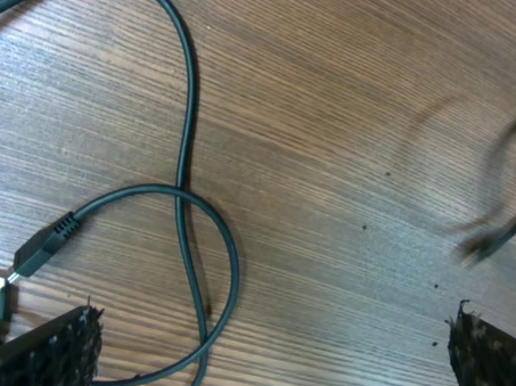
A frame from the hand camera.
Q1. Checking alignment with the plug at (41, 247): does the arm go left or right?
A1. Left for the plug at (41, 247).

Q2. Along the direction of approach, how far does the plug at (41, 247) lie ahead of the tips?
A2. 10.4 centimeters more.

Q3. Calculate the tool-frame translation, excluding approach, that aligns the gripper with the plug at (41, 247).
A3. You'd move 13.6 centimeters left and 4.4 centimeters down.

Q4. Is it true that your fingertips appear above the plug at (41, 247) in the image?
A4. No.

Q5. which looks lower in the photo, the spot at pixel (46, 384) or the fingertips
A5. In the photo, the spot at pixel (46, 384) appears lower than the fingertips.

